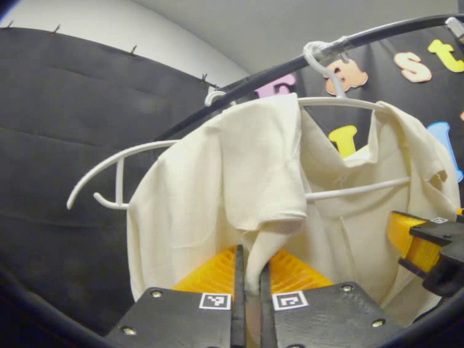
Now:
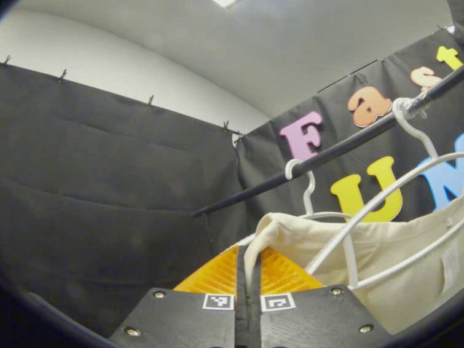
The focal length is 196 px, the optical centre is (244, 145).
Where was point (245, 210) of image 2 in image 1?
hidden
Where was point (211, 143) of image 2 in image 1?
[186, 92]
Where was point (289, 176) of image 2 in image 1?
[207, 103]
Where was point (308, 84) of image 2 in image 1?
[292, 50]
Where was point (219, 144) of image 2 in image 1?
[193, 93]
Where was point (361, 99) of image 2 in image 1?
[337, 69]
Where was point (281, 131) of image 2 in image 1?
[257, 89]
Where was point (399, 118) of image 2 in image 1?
[308, 55]
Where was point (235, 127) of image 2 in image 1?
[212, 80]
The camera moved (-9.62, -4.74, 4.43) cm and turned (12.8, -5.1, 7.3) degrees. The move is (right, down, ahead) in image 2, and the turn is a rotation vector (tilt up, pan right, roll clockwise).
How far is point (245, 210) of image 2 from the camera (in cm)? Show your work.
In image 1: hidden, so can't triangulate
Depth by eye ≈ 106.0 cm
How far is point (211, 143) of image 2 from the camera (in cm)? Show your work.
In image 1: (186, 92)
Lens distortion: too large to triangulate
Depth by eye ≈ 128.6 cm
